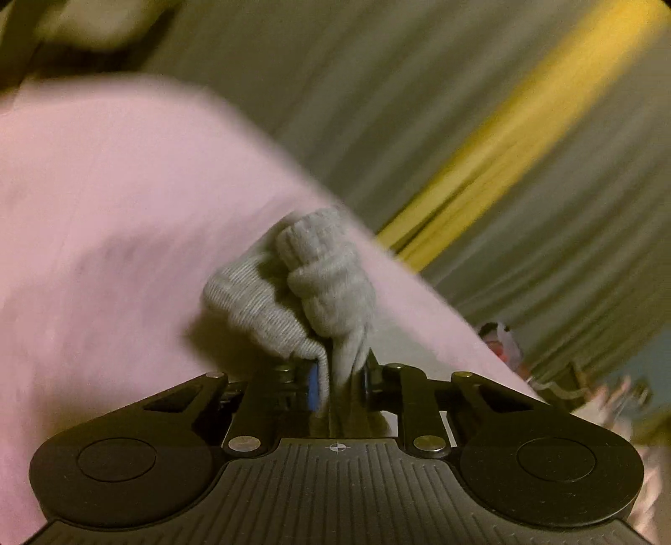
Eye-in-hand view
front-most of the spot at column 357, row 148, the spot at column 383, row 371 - The spot at column 383, row 371
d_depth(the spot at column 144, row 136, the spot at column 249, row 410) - 7.9 inches
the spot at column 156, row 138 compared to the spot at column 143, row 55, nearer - The spot at column 156, row 138
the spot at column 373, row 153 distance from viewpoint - 40.1 inches
